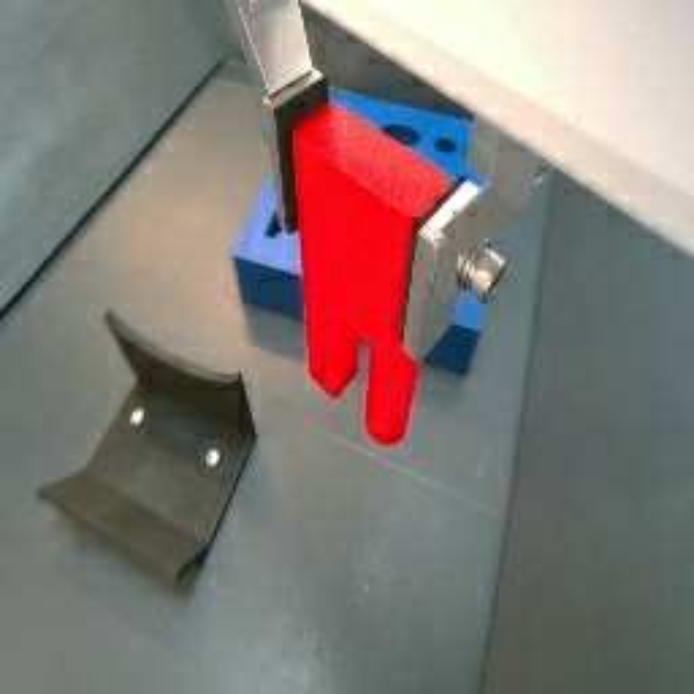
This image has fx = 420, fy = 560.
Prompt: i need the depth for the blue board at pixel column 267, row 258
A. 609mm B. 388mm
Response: B

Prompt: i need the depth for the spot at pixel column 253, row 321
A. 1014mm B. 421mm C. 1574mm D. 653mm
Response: B

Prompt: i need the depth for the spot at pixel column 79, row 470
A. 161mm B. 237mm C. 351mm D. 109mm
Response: C

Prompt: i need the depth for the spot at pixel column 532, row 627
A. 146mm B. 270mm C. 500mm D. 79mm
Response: B

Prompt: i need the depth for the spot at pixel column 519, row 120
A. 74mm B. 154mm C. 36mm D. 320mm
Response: A

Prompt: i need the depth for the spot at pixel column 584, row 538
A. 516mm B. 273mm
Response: B

